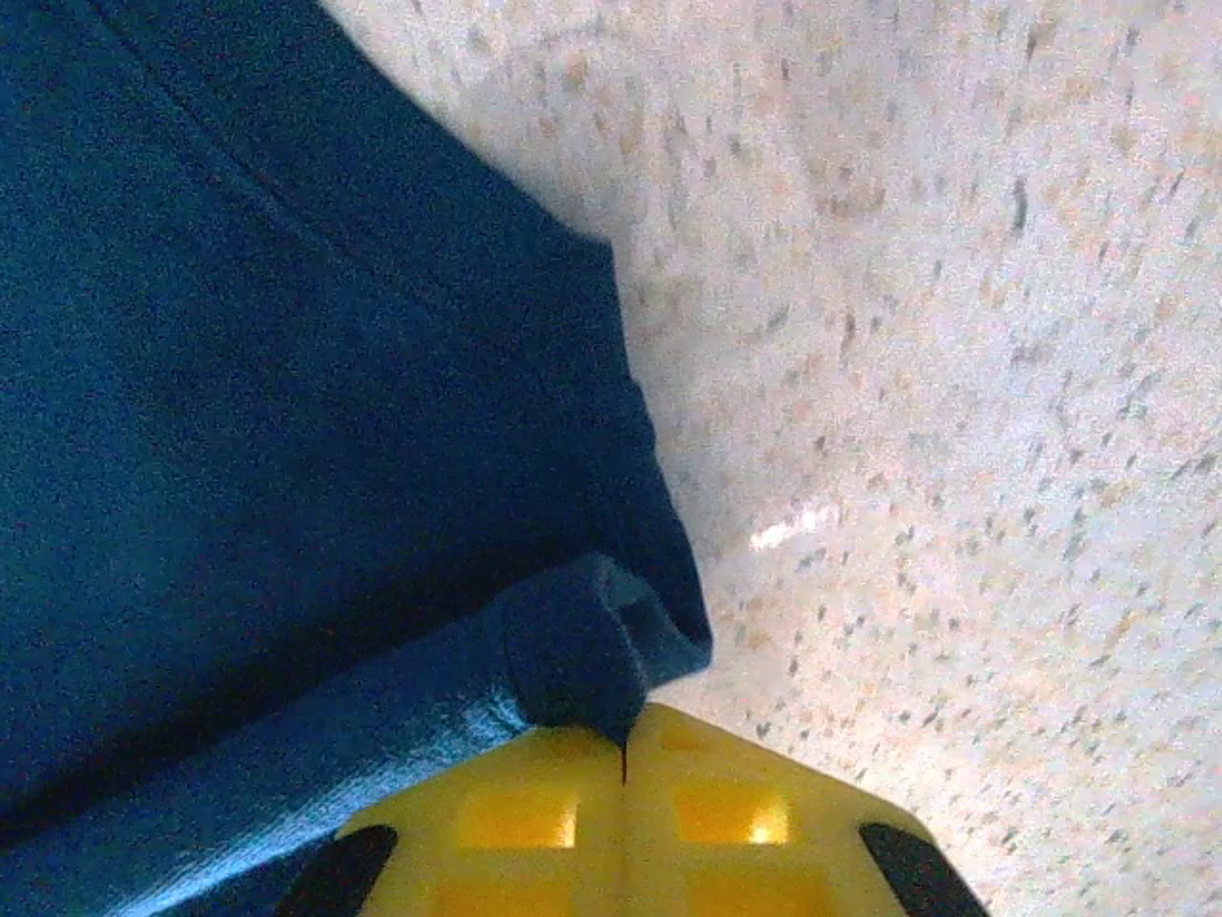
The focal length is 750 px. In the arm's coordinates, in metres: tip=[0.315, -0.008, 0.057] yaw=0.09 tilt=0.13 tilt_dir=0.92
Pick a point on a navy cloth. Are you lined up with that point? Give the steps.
Navy cloth: pixel (340, 530)
Spot straight below the gripper: (619, 701)
Gap right in the picture ≈ -0.045 m
Gap up in the picture ≈ 0.009 m
Picture right, in the arm's axes = (cos(yaw), sin(yaw)) = (cos(0.09), sin(0.09)) = (0.996, 0.090)
Picture up, in the arm's axes = (-sin(yaw), cos(yaw)) = (-0.090, 0.996)
Move = gap right × picture right + gap up × picture up = -0.045 × (0.996, 0.090) + 0.009 × (-0.090, 0.996) = (-0.046, 0.005) m
Target = tip + move = (0.315, -0.008) + (-0.046, 0.005) = (0.269, -0.003) m
Distance to move = √((-0.046)² + 0.005²) = 0.046 m
Lined up (within 0.02 m)? 0.046 ≥ 0.02, so no
